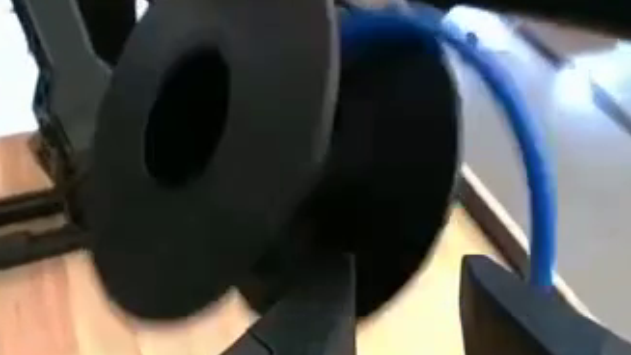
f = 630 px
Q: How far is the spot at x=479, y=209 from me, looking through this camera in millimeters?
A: It's about 680 mm away.
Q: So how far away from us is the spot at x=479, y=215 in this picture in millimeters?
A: Around 677 mm.
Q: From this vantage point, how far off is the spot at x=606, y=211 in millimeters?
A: About 1899 mm.
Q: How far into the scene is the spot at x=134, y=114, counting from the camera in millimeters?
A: Approximately 143 mm.
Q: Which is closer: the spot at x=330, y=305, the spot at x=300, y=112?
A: The spot at x=330, y=305, by the look of it.
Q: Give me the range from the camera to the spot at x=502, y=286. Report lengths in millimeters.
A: About 86 mm.
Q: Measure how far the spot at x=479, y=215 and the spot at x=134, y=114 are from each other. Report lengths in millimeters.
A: Estimated: 581 mm.
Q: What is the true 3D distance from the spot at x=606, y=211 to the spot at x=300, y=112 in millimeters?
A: About 2013 mm, straight-line.
